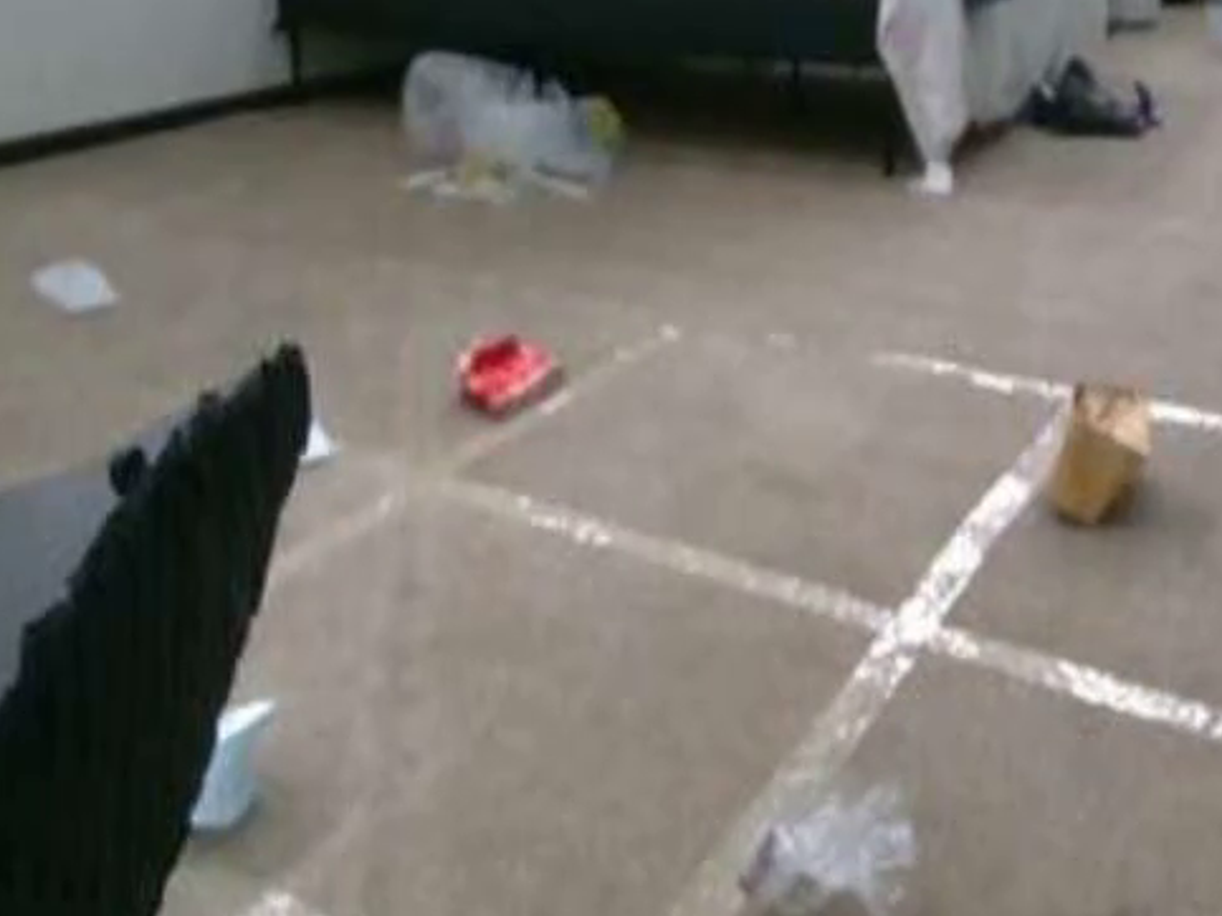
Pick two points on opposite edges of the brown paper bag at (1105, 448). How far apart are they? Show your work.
True size ≈ 15.2 cm
Opposite edges: (1085, 526), (1121, 389)
Size in the image = sqrt((1121 - 1085)^2 + (526 - 389)^2) = 142 px
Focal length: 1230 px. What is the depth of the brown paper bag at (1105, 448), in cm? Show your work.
Depth = focal length * true size / size in the image = 1230 * 15.2 / 142 = 131.7 cm
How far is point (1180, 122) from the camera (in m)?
3.30
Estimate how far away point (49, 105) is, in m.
3.03
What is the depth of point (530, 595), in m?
1.21
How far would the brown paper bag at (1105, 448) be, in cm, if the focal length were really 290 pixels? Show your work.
Depth = focal length * true size / size in the image = 290 * 15.2 / 142 = 31.0 cm
